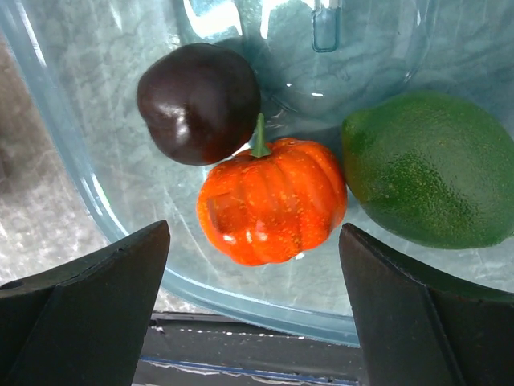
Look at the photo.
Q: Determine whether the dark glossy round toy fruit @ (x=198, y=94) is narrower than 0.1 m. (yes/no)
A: Yes.
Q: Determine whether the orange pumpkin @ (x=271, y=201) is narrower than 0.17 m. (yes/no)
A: Yes.
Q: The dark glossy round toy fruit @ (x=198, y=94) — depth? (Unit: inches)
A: 5.8 in.
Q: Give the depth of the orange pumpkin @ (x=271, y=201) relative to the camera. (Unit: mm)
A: 143 mm.
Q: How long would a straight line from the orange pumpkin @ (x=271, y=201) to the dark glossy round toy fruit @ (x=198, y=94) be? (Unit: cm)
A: 6.0 cm.
